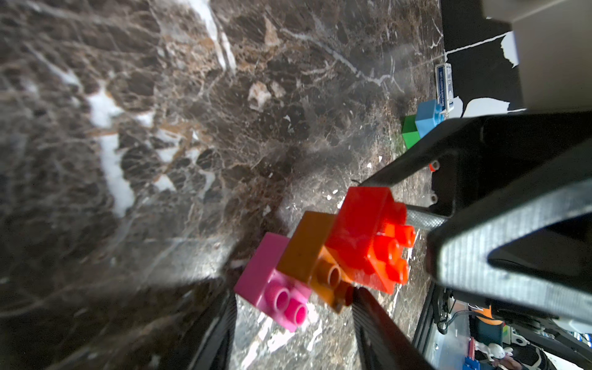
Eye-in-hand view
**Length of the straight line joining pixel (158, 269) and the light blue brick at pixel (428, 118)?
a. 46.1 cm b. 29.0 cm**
b

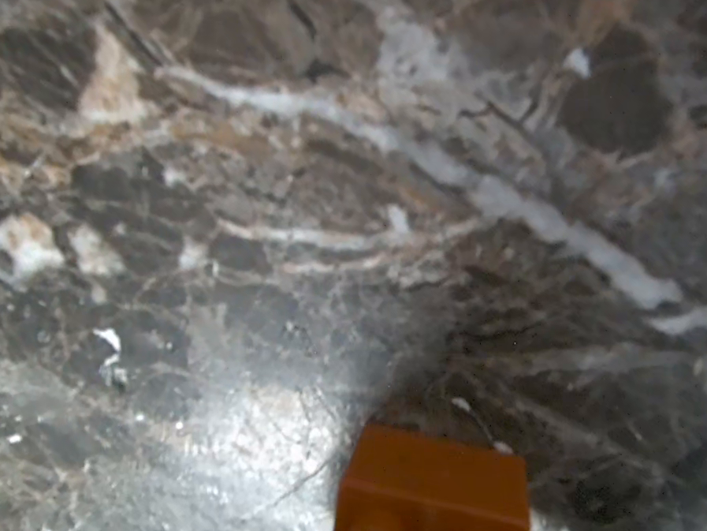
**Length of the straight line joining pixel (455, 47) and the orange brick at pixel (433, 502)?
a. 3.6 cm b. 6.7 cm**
b

